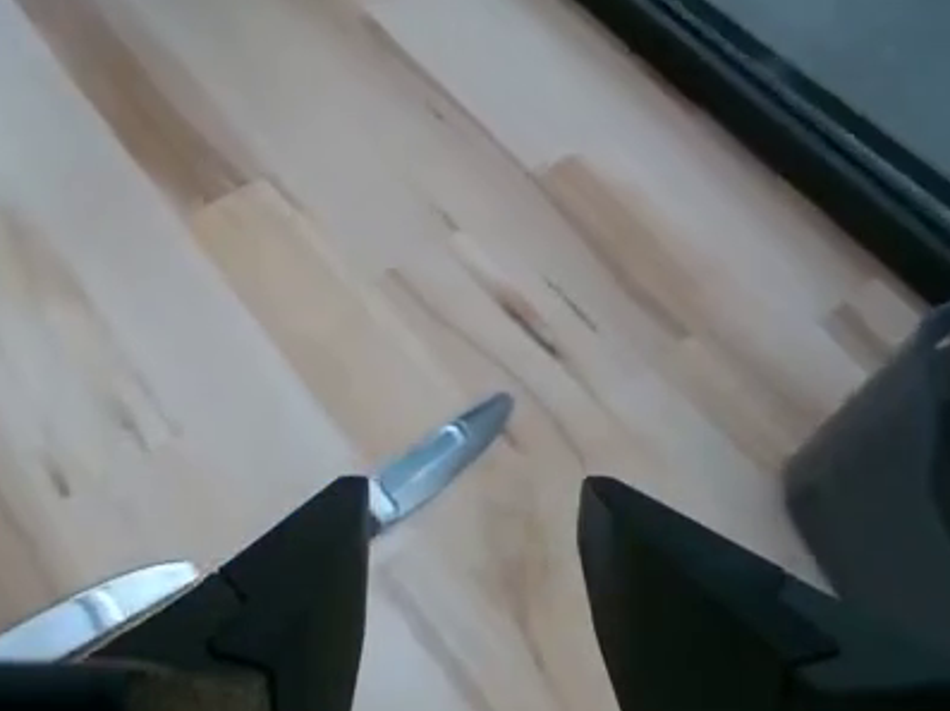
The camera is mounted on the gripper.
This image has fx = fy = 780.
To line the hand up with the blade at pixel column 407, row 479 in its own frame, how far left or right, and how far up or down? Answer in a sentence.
It's 12 mm to the left and 64 mm down in the gripper's frame.

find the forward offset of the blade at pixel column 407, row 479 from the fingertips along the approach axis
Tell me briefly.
128 mm from the fingertips.

